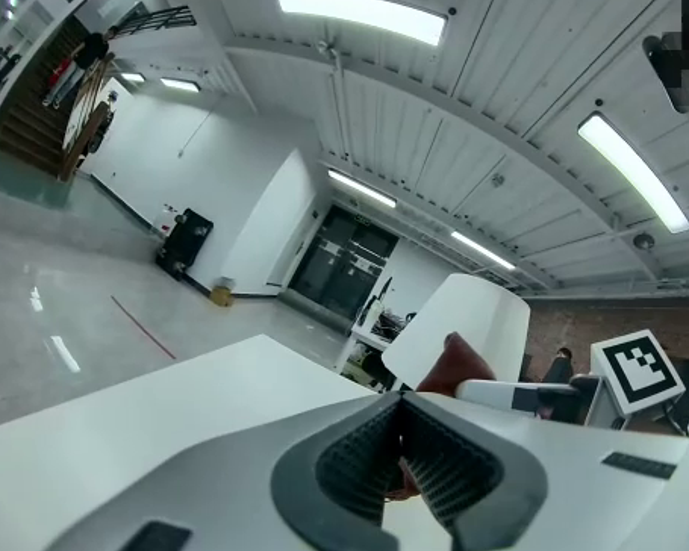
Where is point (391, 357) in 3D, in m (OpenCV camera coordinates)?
(0.061, 0.112, 0.292)

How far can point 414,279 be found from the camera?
4.490 metres

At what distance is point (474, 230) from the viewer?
11.154 ft

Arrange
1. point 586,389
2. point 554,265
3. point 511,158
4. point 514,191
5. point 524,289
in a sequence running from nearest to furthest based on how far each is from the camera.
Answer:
point 586,389
point 511,158
point 514,191
point 554,265
point 524,289

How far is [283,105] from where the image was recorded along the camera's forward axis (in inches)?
119.02

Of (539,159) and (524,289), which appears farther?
(524,289)

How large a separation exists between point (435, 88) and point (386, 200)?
5.959ft

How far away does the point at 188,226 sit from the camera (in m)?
2.989

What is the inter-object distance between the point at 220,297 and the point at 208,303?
0.195 m

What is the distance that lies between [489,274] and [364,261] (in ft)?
8.890

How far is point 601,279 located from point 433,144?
3265 millimetres

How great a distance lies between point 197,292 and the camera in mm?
2979

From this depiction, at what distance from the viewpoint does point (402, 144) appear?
8.643 feet

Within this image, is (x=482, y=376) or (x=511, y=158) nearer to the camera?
(x=482, y=376)

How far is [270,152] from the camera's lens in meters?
3.129

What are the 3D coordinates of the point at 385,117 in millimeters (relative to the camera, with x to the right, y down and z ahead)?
(400, -1857, 2345)

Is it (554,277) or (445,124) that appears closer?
(445,124)

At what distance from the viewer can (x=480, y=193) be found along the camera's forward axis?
2.546 meters

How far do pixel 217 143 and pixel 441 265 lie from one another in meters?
4.618

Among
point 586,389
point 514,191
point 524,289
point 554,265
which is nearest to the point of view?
point 586,389

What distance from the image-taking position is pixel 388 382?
1932 millimetres

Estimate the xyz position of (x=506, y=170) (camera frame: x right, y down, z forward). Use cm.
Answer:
(169.7, -118.6, 194.8)

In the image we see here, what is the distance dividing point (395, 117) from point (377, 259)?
283.1 cm
